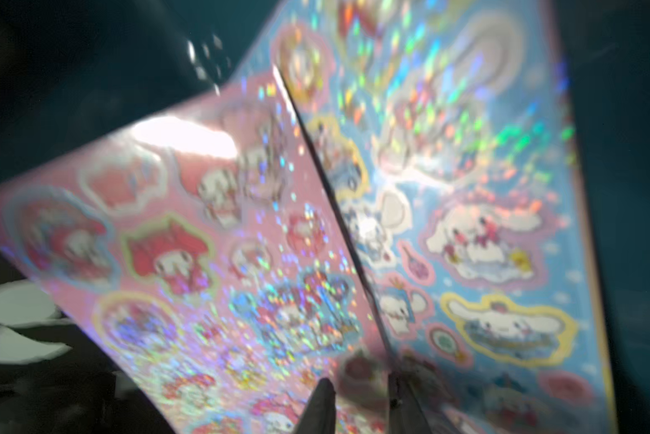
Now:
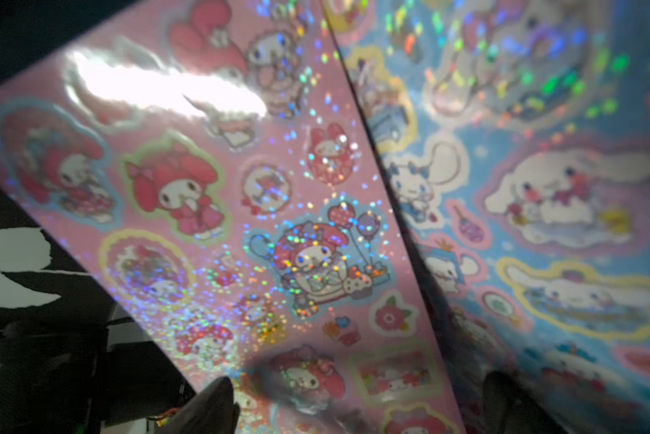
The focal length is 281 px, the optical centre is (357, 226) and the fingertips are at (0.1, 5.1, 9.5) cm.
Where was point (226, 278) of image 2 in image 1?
[211, 332]
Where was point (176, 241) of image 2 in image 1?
[167, 301]
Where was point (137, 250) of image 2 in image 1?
[130, 309]
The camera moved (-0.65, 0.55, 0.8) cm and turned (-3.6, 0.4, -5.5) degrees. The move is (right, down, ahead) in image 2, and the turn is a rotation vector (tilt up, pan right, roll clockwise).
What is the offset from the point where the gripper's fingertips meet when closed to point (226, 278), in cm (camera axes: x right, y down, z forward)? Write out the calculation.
Match in image 1: (211, 332)
Lens distortion: small, but non-square pixels can throw off triangulation
Depth by eye ~ 8.2 cm
Right of the camera = (x - centre x) * depth / focal length = (226 - 357) * 8.2 / 281 = -3.8 cm
Down from the camera = (y - centre y) * depth / focal length = (278 - 226) * 8.2 / 281 = 1.5 cm
From the fingertips = (right, down, depth) - fingertips = (-3.8, 1.5, 8.2) - (0.1, 5.1, 9.5) = (-3.9, -3.6, -1.3) cm
If I closed now, would that point be between the fingertips? no
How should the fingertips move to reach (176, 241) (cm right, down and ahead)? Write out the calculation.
Match in image 1: (167, 301)
Lens distortion: small, but non-square pixels can throw off triangulation
Depth by eye ~ 7.8 cm
Right of the camera = (x - centre x) * depth / focal length = (176 - 357) * 7.8 / 281 = -5.0 cm
Down from the camera = (y - centre y) * depth / focal length = (241 - 226) * 7.8 / 281 = 0.4 cm
From the fingertips = (right, down, depth) - fingertips = (-5.0, 0.4, 7.8) - (0.1, 5.1, 9.5) = (-5.1, -4.7, -1.7) cm
If I closed now, would that point be between the fingertips? no
